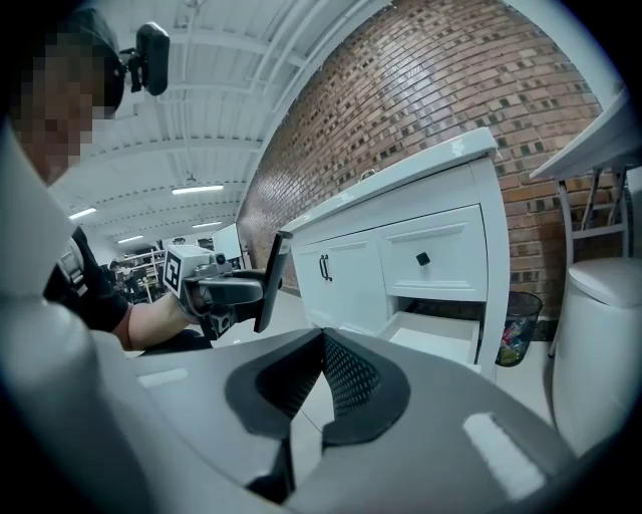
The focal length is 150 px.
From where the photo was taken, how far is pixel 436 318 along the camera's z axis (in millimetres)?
370

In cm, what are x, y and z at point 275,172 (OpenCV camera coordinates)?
(-69.0, -122.4, 203.9)

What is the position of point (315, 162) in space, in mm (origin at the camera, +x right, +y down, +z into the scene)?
(-60, -872, 1301)

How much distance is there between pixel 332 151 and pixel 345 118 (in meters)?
0.276

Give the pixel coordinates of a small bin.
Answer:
[518,326]

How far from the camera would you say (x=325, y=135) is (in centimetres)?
112.7

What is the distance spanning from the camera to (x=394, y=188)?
1.226 feet

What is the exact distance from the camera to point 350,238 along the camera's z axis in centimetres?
54.3

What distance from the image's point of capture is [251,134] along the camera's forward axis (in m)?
2.133

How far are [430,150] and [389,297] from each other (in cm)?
43.1

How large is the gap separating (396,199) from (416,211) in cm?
6.6

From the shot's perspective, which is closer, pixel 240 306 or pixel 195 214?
pixel 240 306

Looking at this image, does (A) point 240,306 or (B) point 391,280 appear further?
(B) point 391,280

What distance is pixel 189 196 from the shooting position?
308.6 cm

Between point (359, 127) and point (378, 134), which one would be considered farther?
point (359, 127)

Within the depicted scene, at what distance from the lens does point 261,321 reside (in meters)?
0.191

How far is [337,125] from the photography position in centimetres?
100.2

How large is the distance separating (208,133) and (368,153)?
2.848 m

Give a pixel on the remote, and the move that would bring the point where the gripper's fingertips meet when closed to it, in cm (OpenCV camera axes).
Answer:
(272, 281), offset (-5.5, -1.9, 7.7)
